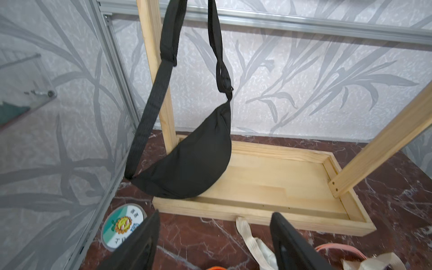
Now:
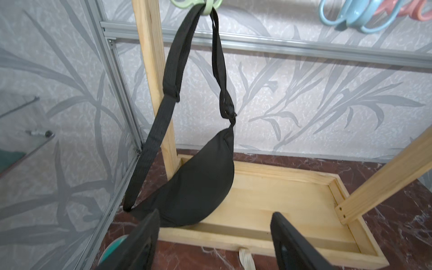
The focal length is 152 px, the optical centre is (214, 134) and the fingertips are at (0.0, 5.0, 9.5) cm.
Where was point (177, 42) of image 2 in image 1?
[173, 3]
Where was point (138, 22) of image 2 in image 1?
out of view
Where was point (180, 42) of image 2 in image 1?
[175, 3]
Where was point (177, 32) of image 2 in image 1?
out of view
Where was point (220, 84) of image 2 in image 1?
[216, 52]
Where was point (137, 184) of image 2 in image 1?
[137, 151]
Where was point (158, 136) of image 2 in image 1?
[157, 102]
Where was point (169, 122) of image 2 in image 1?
[166, 88]
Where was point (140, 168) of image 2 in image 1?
[140, 135]
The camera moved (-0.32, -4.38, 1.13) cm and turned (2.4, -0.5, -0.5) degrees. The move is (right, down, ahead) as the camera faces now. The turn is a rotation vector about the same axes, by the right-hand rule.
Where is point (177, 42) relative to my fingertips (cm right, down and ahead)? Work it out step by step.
Match in image 1: (173, 3)
Lens distortion: small
Corrected for the turn = (173, 3) rotated by (-2.4, 0.5, 0.5) degrees = (177, 14)
Parallax in y = 14 - 42 = -28 px
Pixels from centre = 14 - 134 = -120 px
Depth = (focal length * move down - pixels from centre * move ahead) / parallax = (152 * (-4.38) - (-120) * 1.13) / (-28) = (-665.76 - (-135.6)) / (-28) = -530.16 / (-28) = 18.9 cm
Right of the camera: about -4.6 cm
Down from the camera: about -10.8 cm
From the fingertips = (right, down, depth) - fingertips = (-4.6, -10.8, 18.9) - (0.0, 5.0, 9.5) = (-4.6, -15.8, 9.4) cm
Would closing now pinch that exact spot? no
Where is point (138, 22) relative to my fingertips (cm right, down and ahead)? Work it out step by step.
Match in image 1: out of view, so can't triangulate
Depth: about 19.1 cm
Right of the camera: about -9.7 cm
Down from the camera: about -13.3 cm
From the fingertips = (right, down, depth) - fingertips = (-9.7, -13.3, 19.1) - (0.0, 5.0, 9.5) = (-9.7, -18.3, 9.6) cm
Would closing now pinch that exact spot? no
